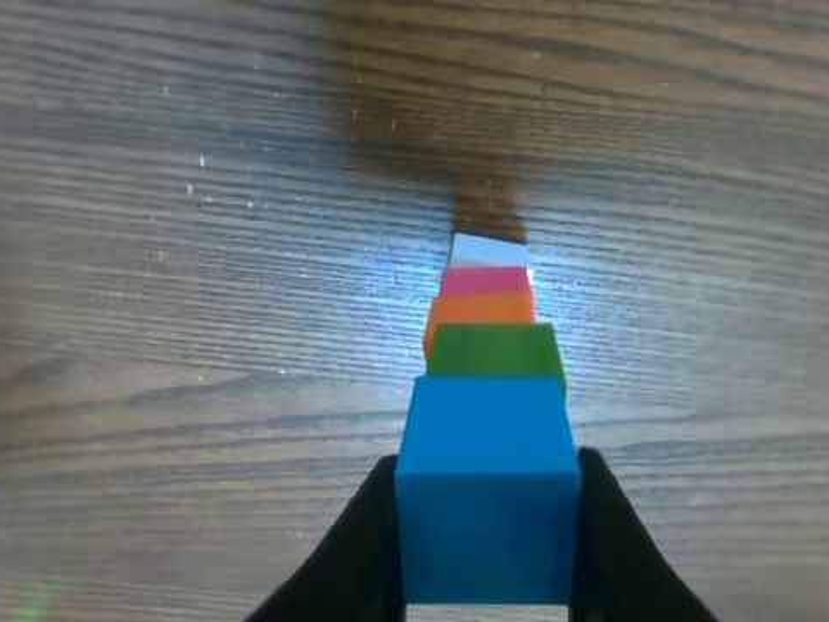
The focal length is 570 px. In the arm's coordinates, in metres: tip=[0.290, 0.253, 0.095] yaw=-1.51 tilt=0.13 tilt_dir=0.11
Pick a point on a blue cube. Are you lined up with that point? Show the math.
Blue cube: at (489, 467)
Going straight down, the gripper lands at: (474, 490)
Offset right in the image ≈ 0.002 m
Offset up in the image ≈ 0.017 m
Image right, in the arm's axes = (cos(yaw), sin(yaw)) = (cos(-1.51), sin(-1.51)) = (0.061, -0.998)
Image up, in the arm's axes = (-sin(yaw), cos(yaw)) = (0.998, 0.061)
Move = offset right × image right + offset up × image up = 0.002 × (0.061, -0.998) + 0.017 × (0.998, 0.061) = (0.017, -0.001) m
New position = tip + move = (0.290, 0.253) + (0.017, -0.001) = (0.307, 0.252) m
Distance to move = √(0.017² + (-0.001)²) = 0.017 m
Lined up (within 0.02 m)? 0.017 < 0.02, so yes
